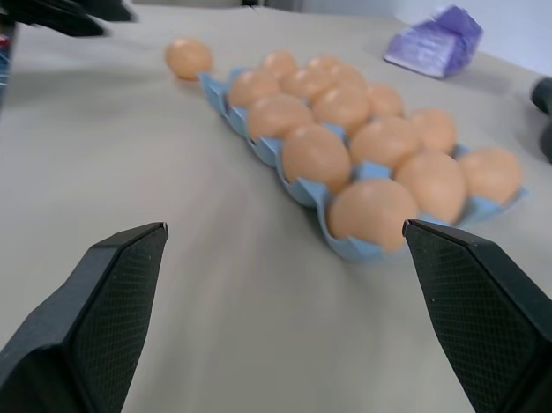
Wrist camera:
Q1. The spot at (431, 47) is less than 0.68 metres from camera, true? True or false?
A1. true

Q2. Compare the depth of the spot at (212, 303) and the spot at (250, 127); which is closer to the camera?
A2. spot at (212, 303)

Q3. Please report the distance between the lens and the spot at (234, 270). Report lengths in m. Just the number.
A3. 0.180

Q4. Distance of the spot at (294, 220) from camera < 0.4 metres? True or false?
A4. true

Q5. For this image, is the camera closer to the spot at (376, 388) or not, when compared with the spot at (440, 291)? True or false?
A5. false

